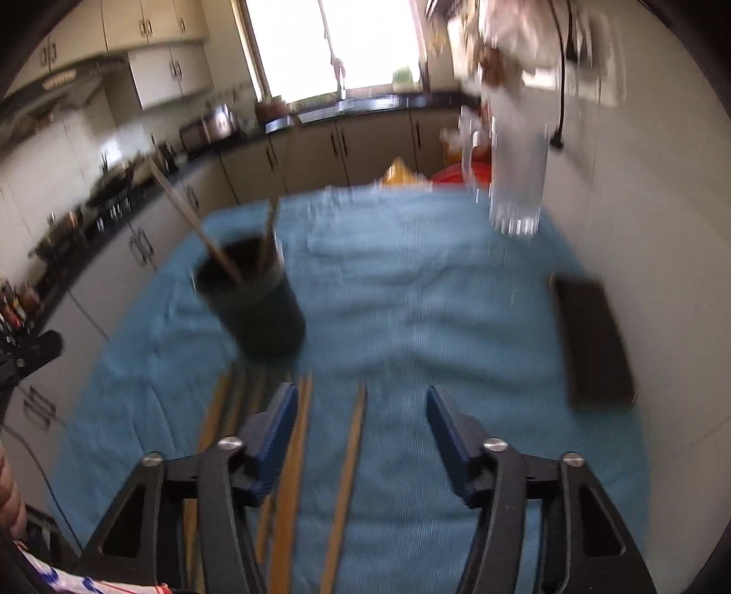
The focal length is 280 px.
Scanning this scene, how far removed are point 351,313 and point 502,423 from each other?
18.0 cm

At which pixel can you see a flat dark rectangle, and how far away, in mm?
(592, 343), 201 mm

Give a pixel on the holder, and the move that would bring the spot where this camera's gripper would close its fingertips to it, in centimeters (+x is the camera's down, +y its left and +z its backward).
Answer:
(256, 302), offset (-4.7, 8.2, -8.0)

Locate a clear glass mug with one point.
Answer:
(516, 183)

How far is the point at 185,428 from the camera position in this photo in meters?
0.222

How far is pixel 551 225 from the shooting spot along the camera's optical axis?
347 mm

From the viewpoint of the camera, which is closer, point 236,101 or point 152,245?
point 152,245

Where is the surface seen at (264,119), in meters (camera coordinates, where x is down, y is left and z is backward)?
(-1.269, 0.620, -1.403)

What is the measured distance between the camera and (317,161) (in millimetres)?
1306

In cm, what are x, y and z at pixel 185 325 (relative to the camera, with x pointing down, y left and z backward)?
(1.2, 23.6, -32.5)

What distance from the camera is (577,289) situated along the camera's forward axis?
246 mm

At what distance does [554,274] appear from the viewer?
0.916 ft

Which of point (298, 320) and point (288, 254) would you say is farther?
point (288, 254)

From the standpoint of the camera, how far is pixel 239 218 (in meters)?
0.526

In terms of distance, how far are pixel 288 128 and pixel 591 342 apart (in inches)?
59.13

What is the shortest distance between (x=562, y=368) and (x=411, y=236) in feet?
0.828

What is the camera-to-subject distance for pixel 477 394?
0.682 ft

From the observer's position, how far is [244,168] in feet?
4.482

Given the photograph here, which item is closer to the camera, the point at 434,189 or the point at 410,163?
the point at 434,189

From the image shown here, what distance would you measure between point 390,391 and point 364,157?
1349mm
